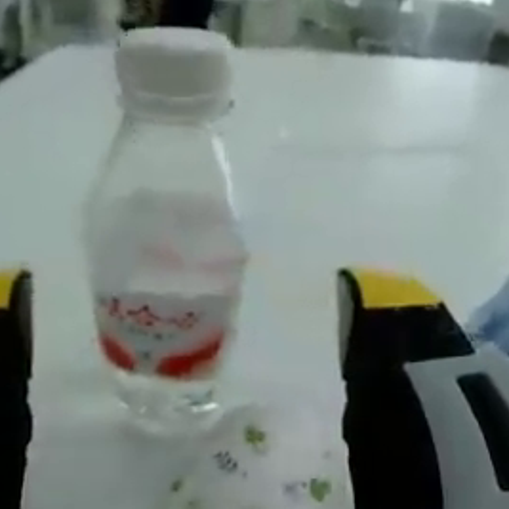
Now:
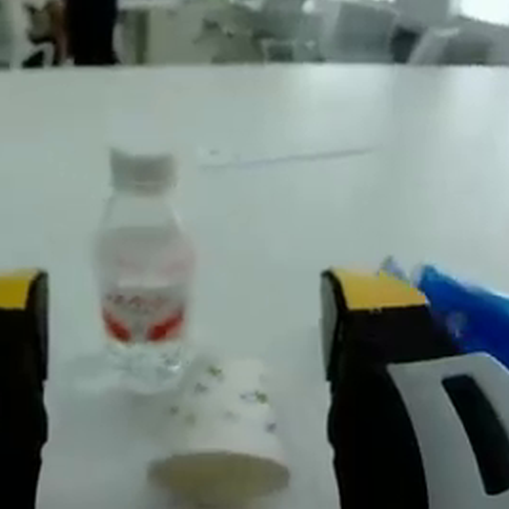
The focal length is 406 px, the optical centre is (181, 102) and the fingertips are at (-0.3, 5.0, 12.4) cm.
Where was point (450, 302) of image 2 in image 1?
out of view
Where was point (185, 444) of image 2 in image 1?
out of view
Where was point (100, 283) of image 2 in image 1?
[91, 281]
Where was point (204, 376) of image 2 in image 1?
[238, 441]
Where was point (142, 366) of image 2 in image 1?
[152, 402]
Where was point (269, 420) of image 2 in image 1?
out of view
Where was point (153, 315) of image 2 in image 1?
[173, 340]
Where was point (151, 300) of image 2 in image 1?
[174, 315]
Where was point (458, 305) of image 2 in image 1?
out of view
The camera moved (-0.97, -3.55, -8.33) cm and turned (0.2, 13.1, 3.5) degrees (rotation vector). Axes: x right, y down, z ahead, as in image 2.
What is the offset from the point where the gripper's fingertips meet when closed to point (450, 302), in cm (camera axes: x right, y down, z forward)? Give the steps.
Match in image 1: out of view, so can't triangulate
Depth by eye ≈ 20.6 cm
Right of the camera ≈ 18.3 cm
Down from the camera ≈ 13.6 cm
Offset = (right, down, depth) - fingertips = (18.3, 13.6, 20.6) - (-0.3, 5.0, 12.4) = (18.6, 8.6, 8.2) cm
Is that point where the fingertips would close? no
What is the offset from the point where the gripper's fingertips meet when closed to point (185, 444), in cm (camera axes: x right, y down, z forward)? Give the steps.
Match in image 1: out of view, so can't triangulate
Depth by eye ≈ 13.8 cm
Right of the camera ≈ 0.2 cm
Down from the camera ≈ 15.8 cm
Offset = (right, down, depth) - fingertips = (0.2, 15.8, 13.8) - (-0.3, 5.0, 12.4) = (0.5, 10.8, 1.4) cm
Is that point where the fingertips would close? no
